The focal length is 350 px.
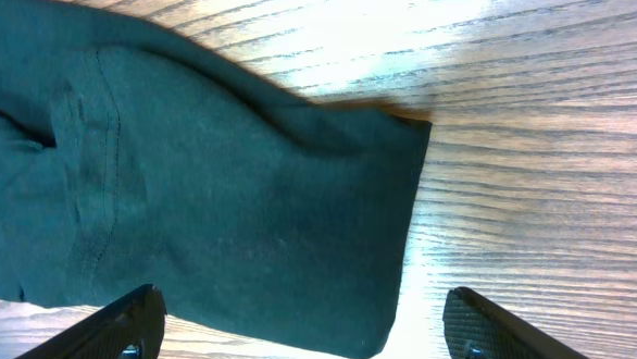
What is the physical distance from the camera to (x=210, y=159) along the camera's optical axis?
182 millimetres

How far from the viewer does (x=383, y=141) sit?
16.6 centimetres

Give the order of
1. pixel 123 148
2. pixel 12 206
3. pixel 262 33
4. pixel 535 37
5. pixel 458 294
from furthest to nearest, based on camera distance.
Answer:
pixel 12 206
pixel 123 148
pixel 262 33
pixel 535 37
pixel 458 294

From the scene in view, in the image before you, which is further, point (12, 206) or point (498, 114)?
point (12, 206)

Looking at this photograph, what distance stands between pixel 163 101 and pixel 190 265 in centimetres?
9.3

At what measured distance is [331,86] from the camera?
17.0 cm

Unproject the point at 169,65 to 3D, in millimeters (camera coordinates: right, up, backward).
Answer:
(-76, 57, -174)

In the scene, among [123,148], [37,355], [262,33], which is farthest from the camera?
[123,148]

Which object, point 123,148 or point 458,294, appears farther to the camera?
point 123,148

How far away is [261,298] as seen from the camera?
0.191 m

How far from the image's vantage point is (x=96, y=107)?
190 mm

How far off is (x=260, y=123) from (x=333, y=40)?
0.052 m

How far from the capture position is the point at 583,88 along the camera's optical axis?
0.144 metres

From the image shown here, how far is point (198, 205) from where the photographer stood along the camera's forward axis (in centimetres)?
19.1

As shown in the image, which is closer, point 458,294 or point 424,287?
point 458,294

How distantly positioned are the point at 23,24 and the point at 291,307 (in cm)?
22.3

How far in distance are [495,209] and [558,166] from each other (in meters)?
0.032

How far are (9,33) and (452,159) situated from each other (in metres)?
0.260

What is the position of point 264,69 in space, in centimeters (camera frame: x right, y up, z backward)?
(-2.7, 5.5, -17.5)

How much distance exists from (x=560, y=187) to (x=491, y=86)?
55 mm

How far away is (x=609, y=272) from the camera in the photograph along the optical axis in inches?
6.66

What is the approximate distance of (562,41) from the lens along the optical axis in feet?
0.458

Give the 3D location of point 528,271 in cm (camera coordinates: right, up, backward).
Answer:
(10.4, -4.6, -17.9)
